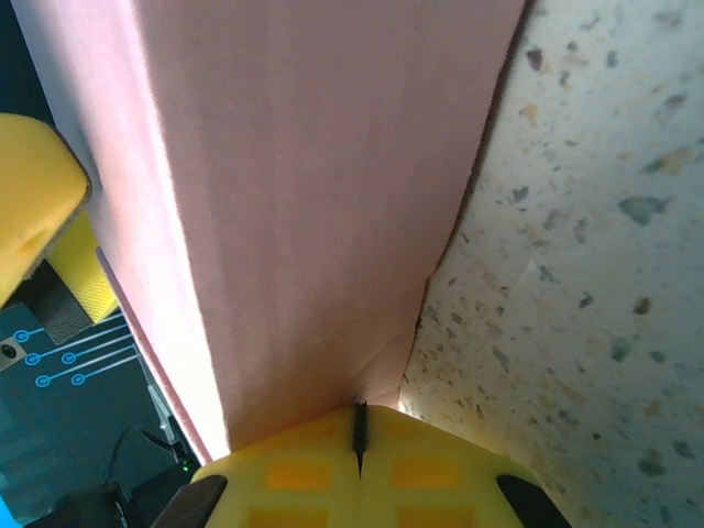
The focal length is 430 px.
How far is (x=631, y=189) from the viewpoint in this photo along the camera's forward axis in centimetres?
4.6

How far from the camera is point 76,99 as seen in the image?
64 millimetres

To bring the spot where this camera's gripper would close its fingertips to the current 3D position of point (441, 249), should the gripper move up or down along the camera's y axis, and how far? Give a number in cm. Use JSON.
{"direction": "up", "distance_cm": 3.8}

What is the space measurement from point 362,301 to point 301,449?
0.087 ft

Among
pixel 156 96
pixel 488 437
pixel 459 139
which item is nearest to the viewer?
pixel 156 96

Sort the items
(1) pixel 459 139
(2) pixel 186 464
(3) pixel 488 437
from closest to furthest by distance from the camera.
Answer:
(1) pixel 459 139 → (3) pixel 488 437 → (2) pixel 186 464

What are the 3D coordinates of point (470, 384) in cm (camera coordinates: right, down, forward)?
(2.1, 2.1, 7.8)

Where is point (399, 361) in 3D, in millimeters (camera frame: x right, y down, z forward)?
(10, 20, 92)

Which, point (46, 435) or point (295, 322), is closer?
point (295, 322)

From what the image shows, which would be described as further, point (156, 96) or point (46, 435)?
point (46, 435)

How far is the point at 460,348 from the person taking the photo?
76mm

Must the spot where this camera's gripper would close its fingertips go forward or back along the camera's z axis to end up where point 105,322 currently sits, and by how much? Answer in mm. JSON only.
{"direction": "forward", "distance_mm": 539}

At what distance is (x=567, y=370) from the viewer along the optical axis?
6.0 centimetres

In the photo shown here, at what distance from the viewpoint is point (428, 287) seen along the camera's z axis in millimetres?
78

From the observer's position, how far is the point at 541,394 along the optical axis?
6.5 cm

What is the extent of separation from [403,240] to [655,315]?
32 mm

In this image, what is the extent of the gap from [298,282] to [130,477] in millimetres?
782

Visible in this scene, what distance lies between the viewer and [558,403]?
0.063 meters

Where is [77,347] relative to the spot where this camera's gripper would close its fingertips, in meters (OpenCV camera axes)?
(-0.400, 0.079, 0.523)

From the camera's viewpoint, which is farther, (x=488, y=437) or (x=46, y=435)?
(x=46, y=435)

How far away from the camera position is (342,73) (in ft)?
0.131

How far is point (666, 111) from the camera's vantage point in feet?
0.136

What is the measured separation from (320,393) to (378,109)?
53 millimetres

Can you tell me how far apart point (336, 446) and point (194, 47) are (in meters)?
0.061

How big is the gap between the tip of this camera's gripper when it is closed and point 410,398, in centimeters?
1.3

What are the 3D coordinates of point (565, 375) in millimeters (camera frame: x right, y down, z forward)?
(30, 15, 60)
